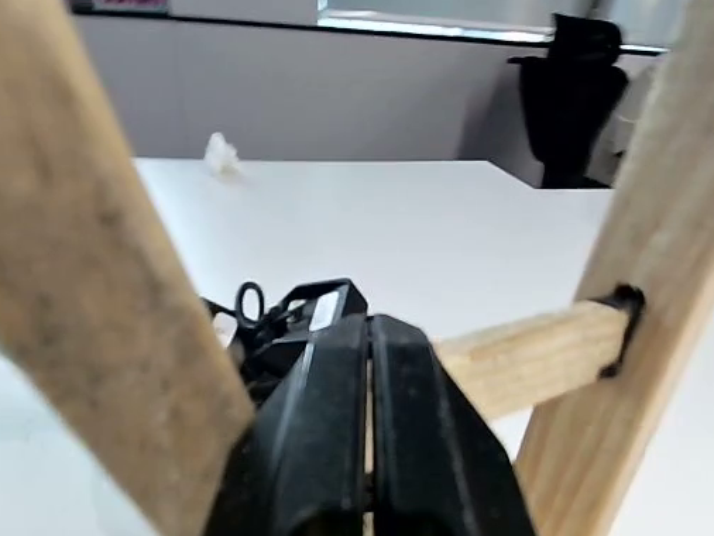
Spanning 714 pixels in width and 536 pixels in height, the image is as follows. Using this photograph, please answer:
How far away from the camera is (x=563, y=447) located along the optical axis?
0.151 meters

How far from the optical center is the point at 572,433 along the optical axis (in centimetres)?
14.8

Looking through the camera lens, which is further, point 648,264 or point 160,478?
point 648,264

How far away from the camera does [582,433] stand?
14.5 cm

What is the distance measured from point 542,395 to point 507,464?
71 millimetres

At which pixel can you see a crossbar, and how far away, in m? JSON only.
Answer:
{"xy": [535, 358], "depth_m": 0.116}

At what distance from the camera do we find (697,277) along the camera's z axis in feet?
0.371

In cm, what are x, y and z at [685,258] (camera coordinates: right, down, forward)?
(8.7, -0.2, 11.5)

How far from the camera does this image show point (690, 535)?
7.88 inches

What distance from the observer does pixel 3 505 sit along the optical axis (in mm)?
204

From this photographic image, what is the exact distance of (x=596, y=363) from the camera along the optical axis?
4.97 inches

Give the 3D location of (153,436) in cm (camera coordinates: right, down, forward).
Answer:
(-3.4, 2.8, 6.8)

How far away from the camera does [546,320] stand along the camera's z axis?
4.64 inches

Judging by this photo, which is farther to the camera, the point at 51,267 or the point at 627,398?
the point at 627,398

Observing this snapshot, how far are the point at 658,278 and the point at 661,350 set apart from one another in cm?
2.1

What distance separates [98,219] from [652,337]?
13.9 centimetres

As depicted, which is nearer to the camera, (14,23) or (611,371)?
(14,23)
